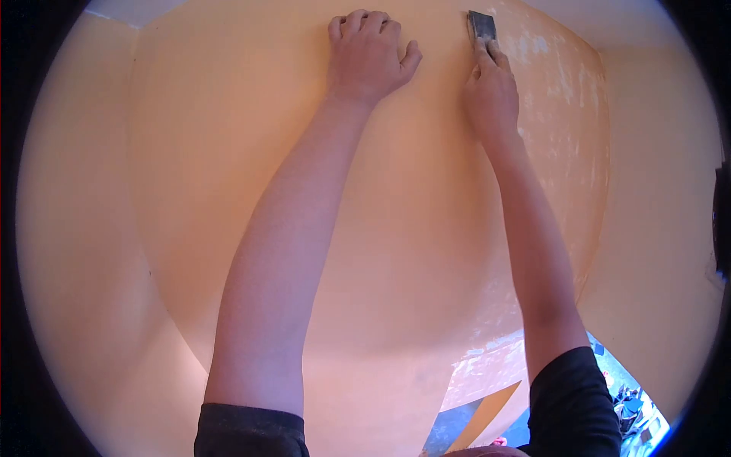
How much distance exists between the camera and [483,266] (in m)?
0.372

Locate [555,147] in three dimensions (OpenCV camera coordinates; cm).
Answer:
(33.0, -13.8, 31.6)

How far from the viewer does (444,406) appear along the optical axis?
616mm

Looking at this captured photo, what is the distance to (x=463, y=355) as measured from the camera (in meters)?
0.435

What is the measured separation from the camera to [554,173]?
330 mm

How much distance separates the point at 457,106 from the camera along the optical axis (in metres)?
0.273

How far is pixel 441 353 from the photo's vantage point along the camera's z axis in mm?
425

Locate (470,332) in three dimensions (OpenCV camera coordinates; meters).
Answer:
(0.197, 0.226, 0.414)

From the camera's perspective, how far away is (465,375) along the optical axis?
0.560 metres

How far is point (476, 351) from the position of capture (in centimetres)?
43.9

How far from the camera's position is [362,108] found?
216 millimetres
